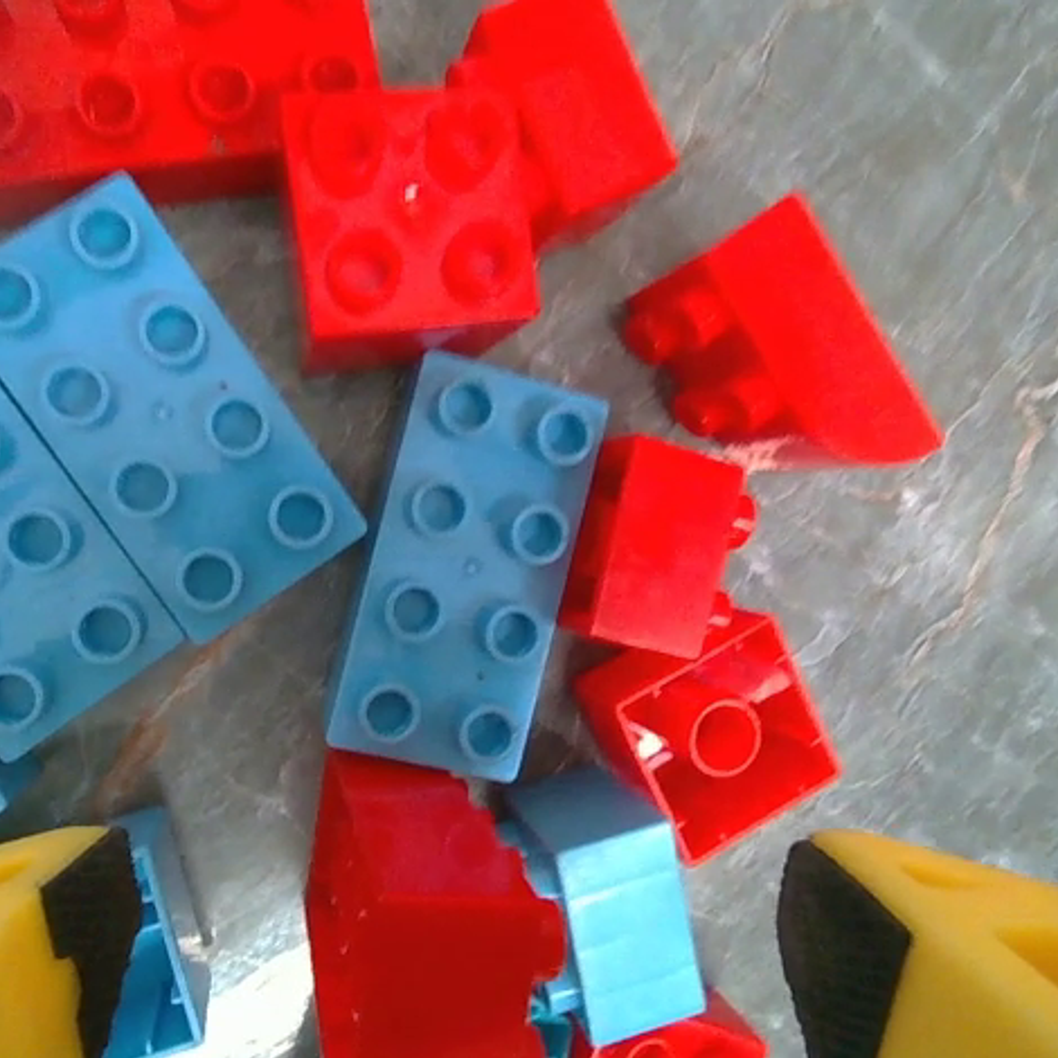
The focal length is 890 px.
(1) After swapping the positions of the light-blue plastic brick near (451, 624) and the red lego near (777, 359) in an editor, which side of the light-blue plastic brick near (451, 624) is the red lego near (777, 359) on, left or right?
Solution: left
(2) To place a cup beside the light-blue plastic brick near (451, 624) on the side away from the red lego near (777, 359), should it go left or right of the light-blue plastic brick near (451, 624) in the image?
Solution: left
